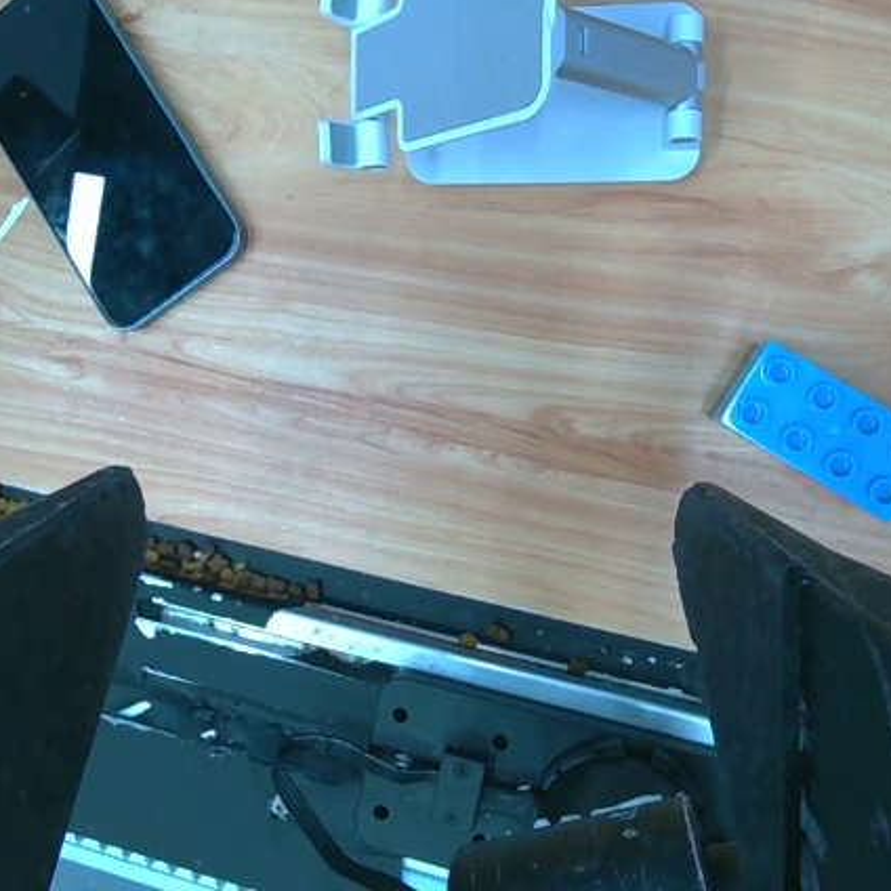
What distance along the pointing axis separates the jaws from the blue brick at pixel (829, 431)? 9.4 centimeters.
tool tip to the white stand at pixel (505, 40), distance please 16.2 centimeters.
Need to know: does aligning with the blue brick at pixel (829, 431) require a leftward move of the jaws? No.
